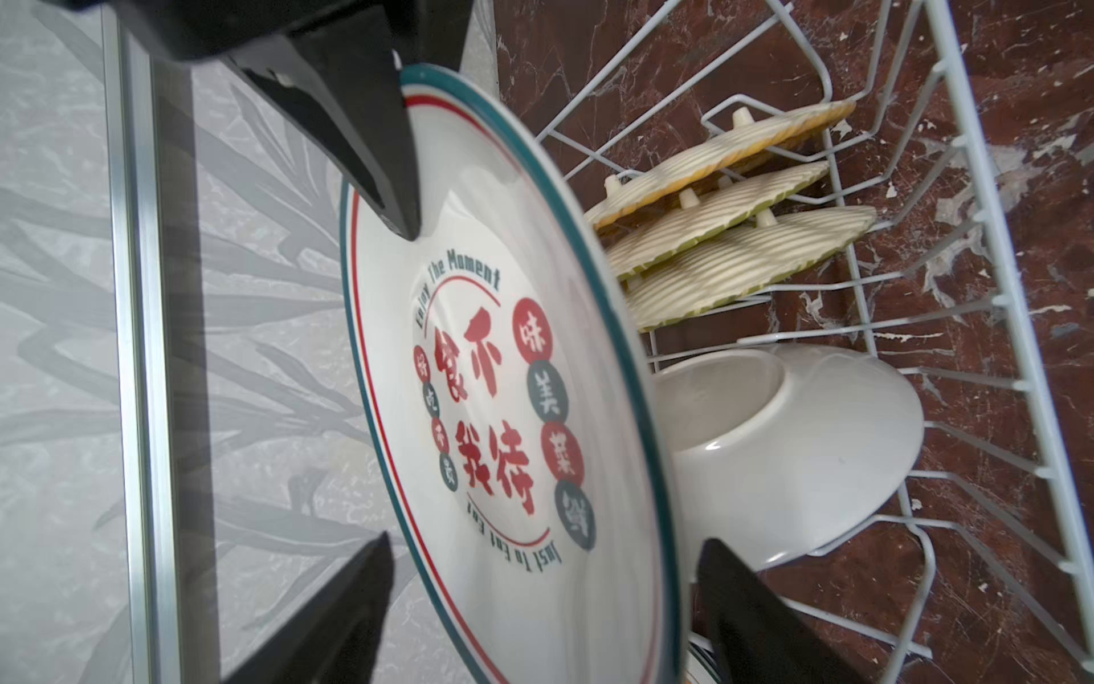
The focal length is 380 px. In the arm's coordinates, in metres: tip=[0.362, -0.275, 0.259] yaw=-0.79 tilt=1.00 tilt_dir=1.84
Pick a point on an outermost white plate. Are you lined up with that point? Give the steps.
Outermost white plate: pixel (499, 357)
Where the gripper would land, going straight down: (579, 542)
Offset right in the picture: about -0.033 m
Offset up in the picture: about 0.044 m
Picture right, in the arm's axes = (cos(yaw), sin(yaw)) = (cos(-0.79), sin(-0.79)) = (0.704, -0.710)
Picture up, in the arm's axes = (-sin(yaw), cos(yaw)) = (0.710, 0.704)
Move = offset right * picture right + offset up * picture up = -0.033 * (0.704, -0.710) + 0.044 * (0.710, 0.704) = (0.008, 0.054) m
New position = tip + move = (0.362, -0.275) + (0.008, 0.054) = (0.370, -0.221) m
Distance to move = sqrt(0.008^2 + 0.054^2) = 0.055 m
Lined up (within 0.02 m)? 0.055 >= 0.02, so no
